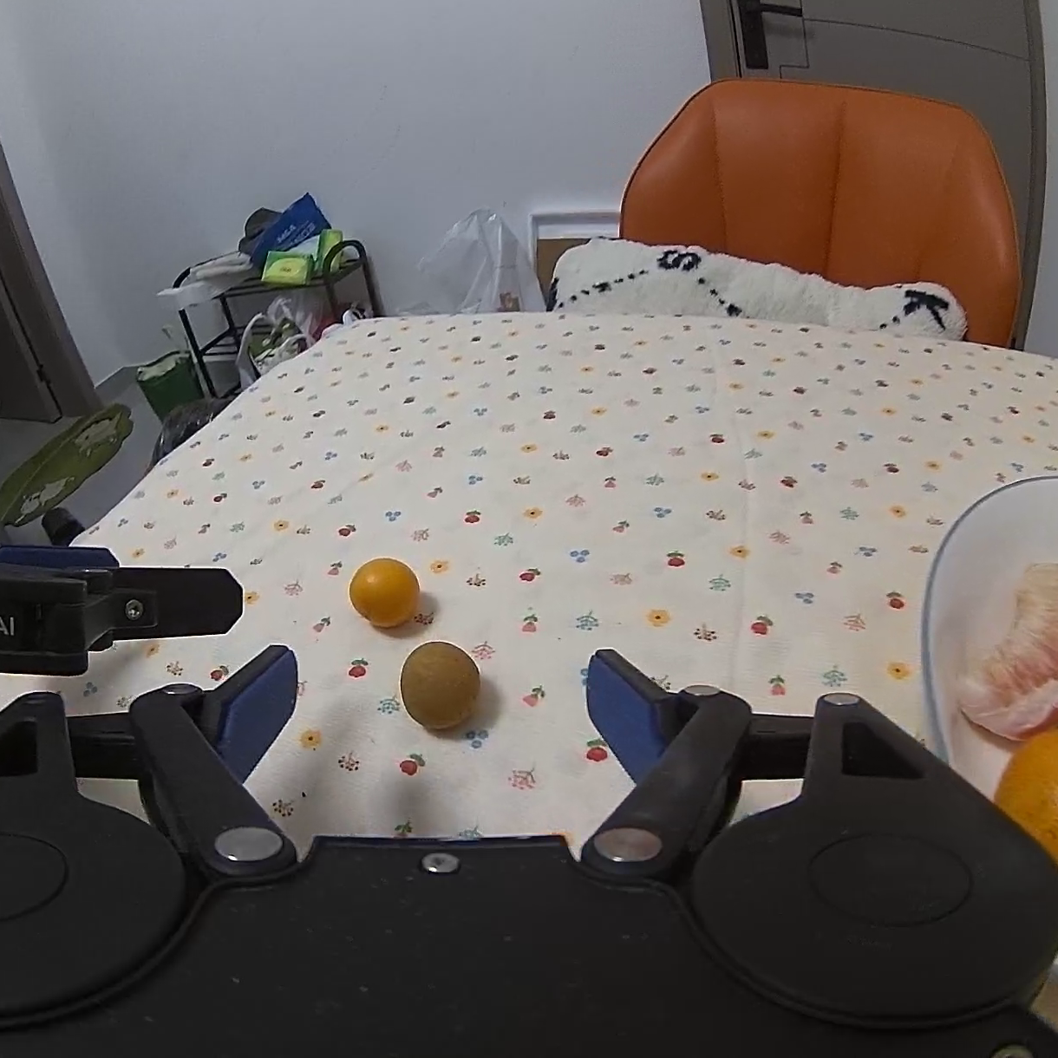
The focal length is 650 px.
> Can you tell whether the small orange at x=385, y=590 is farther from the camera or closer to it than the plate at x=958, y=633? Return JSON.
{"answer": "farther"}
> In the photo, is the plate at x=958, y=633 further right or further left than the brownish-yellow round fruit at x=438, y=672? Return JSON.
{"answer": "right"}
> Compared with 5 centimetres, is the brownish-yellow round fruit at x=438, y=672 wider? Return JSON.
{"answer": false}
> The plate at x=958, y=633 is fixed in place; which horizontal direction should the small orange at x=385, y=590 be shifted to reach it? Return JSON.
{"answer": "right"}
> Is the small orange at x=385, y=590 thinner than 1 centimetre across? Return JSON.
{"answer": false}
